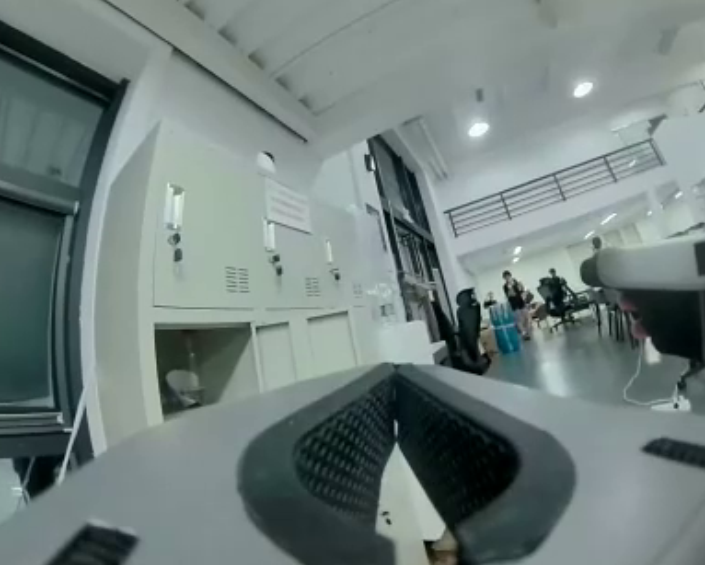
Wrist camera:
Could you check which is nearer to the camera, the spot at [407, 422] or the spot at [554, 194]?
spot at [407, 422]
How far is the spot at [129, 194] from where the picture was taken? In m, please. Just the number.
0.569
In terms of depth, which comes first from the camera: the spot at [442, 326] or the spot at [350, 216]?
spot at [350, 216]
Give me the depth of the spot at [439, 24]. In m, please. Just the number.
1.171
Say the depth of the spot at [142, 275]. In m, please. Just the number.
0.478
